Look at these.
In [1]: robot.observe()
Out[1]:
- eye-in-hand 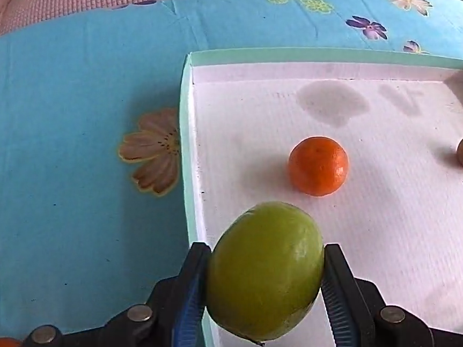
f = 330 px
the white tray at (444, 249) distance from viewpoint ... 19.4 centimetres
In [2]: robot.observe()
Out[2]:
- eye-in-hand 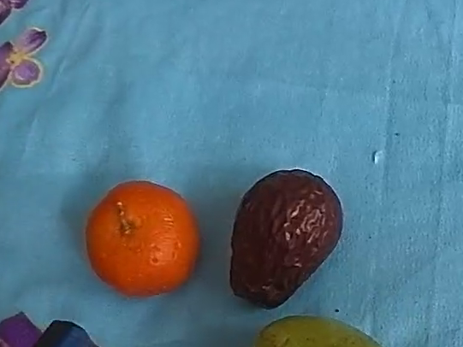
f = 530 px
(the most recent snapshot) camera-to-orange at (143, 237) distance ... 15.8 centimetres
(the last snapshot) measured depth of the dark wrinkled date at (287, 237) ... 15.4 centimetres
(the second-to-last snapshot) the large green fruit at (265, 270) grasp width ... 3.5 centimetres
